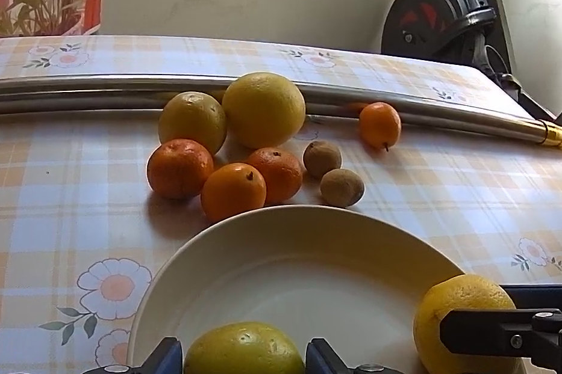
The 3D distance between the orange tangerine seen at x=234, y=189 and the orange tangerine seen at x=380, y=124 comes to 0.169m.
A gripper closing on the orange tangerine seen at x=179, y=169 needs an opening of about 0.035m.
